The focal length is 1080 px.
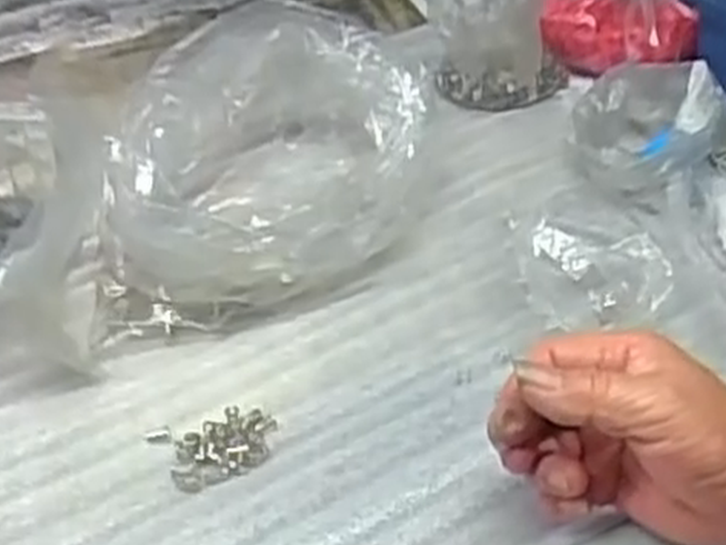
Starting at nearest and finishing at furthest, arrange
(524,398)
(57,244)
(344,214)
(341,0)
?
1. (524,398)
2. (57,244)
3. (344,214)
4. (341,0)

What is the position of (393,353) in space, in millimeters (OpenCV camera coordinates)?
(15, 40, 522)

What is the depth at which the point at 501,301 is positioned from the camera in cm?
54.8

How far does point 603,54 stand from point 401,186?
22.2 cm

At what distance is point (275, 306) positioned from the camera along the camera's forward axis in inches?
21.49

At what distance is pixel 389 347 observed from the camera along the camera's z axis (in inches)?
20.73

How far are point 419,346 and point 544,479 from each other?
0.138 m

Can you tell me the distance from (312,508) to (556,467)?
0.356 feet

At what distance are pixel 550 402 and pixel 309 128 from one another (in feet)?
1.186

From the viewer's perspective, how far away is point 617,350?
392 millimetres

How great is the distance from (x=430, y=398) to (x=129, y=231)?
6.68 inches

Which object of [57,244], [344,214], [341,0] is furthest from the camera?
[341,0]

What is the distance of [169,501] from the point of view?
1.501 ft

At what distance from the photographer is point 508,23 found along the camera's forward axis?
678 millimetres

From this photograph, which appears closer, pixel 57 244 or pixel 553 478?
pixel 553 478

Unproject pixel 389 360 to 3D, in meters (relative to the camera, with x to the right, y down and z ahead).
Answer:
(0.013, 0.042, 0.519)

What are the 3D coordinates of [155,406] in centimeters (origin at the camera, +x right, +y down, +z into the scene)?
(-9.6, 6.3, 50.4)

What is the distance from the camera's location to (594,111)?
635mm

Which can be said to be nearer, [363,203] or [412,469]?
[412,469]

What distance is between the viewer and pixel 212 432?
48.5cm

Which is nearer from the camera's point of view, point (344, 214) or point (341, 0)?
point (344, 214)

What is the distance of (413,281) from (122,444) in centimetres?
17.1

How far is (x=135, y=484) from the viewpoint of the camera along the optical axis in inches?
18.34
